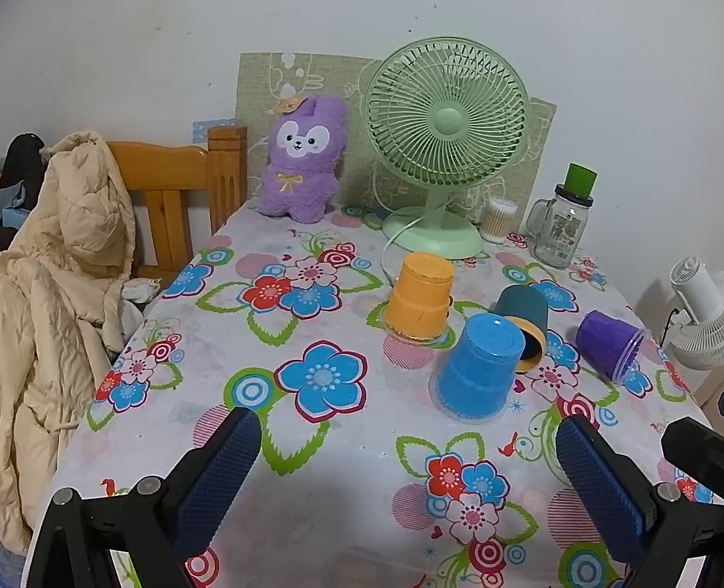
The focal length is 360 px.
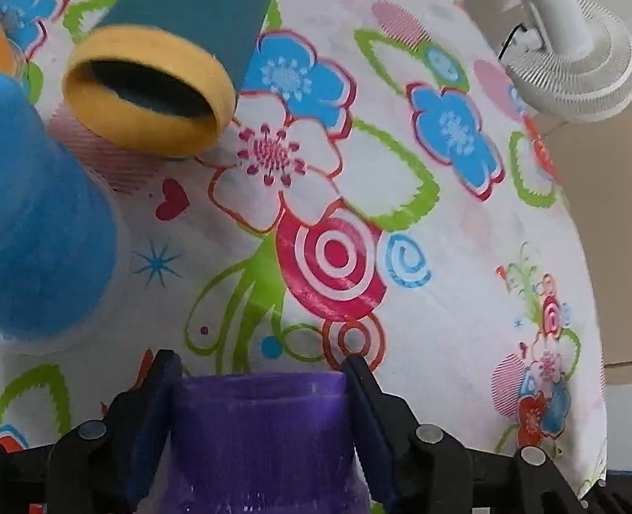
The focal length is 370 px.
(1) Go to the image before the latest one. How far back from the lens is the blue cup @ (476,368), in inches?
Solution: 10.4 inches
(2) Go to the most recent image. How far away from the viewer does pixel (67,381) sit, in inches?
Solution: 4.3 inches
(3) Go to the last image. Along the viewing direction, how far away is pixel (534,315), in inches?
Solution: 8.2 inches
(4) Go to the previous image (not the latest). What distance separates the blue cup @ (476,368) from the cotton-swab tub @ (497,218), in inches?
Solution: 16.6 inches
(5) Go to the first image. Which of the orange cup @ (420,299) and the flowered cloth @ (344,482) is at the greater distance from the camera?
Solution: The orange cup
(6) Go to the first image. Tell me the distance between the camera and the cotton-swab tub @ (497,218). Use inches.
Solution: 23.8 inches
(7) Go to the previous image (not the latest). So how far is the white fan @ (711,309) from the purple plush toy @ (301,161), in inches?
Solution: 37.0 inches
